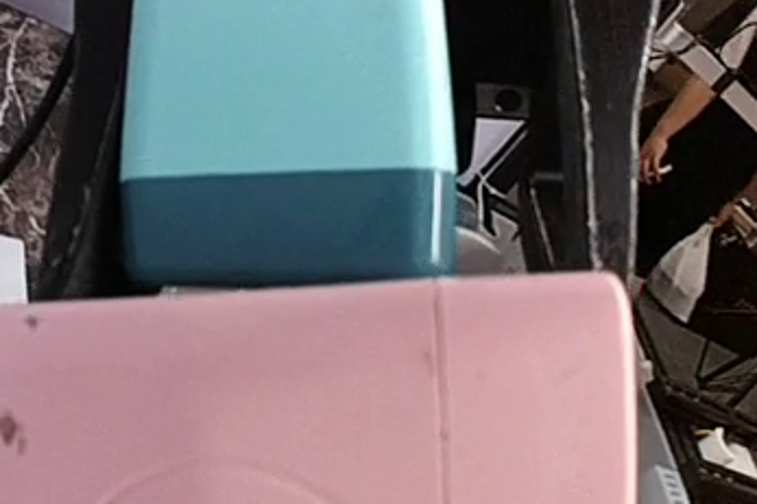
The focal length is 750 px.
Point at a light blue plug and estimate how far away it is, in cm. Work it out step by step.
Location: (286, 142)
Endpoints: (126, 116), (450, 98)
Size in pixels = √((450 − 126)² + (116 − 98)²) = 324 px
Real size ≈ 3.9 cm
Depth = focal length × real size / size in pixels = 750 × 3.9 / 324 = 9.0 cm
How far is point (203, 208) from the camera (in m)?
0.086
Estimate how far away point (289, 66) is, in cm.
8.7
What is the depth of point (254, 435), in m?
0.060
